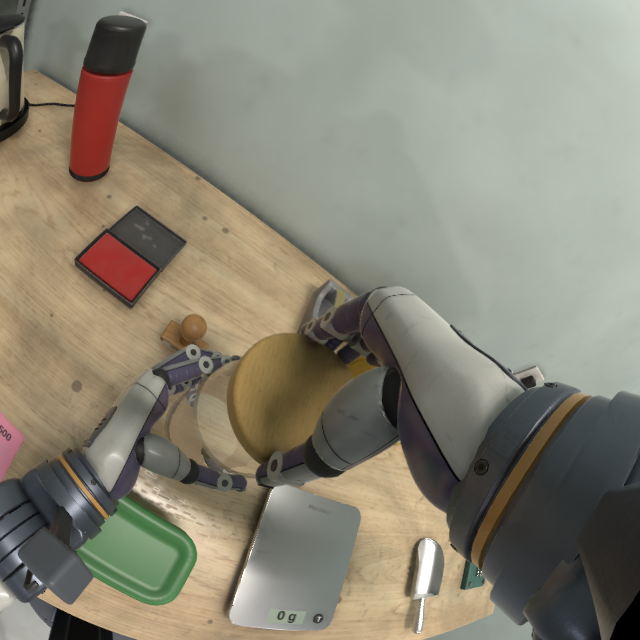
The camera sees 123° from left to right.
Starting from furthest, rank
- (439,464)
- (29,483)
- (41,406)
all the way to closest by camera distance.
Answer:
(41,406) > (29,483) > (439,464)

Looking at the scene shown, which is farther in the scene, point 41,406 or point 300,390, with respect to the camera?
point 41,406

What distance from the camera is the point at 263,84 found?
0.35m

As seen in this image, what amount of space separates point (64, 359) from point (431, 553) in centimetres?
71.5

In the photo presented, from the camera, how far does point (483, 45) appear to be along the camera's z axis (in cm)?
22.9

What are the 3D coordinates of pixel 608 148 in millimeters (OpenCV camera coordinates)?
(451, -268, 248)

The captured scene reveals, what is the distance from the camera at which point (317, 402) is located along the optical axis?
192 mm

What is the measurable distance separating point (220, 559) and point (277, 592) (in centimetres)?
9.0

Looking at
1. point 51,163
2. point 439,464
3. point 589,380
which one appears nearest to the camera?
point 439,464

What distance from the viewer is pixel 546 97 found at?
24.6 cm

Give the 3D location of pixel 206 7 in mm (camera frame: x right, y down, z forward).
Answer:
(-176, -484, 250)

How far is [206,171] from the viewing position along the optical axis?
1.639 feet

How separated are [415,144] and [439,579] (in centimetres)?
79.6

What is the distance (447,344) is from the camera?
91mm

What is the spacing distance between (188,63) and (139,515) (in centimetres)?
63.0

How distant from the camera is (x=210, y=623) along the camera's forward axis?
8.40 inches

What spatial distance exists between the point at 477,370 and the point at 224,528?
36.9 cm

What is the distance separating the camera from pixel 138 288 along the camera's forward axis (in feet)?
1.12

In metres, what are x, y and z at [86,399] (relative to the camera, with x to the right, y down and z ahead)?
(-0.270, 0.092, 0.261)

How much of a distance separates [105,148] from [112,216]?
0.11 metres

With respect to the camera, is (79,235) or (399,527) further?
(399,527)

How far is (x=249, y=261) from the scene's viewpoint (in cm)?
49.3

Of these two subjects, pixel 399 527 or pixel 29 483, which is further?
pixel 399 527
